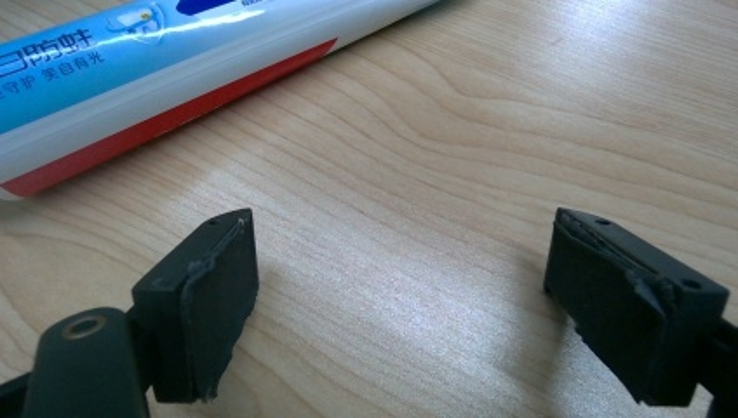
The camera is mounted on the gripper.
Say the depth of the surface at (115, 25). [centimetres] The estimated depth of the surface at (115, 25) from the camera is 10.6 centimetres.
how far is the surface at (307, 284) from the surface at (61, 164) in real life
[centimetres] The surface at (61, 164) and the surface at (307, 284) sit about 7.8 centimetres from each other.
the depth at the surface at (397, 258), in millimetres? The surface at (397, 258) sits 108 millimetres from the camera.
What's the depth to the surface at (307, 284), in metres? The surface at (307, 284) sits 0.105 metres from the camera.
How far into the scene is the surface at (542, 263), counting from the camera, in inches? Seen from the camera, the surface at (542, 263) lies at a depth of 4.2 inches.
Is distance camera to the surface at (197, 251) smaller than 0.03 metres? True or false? False
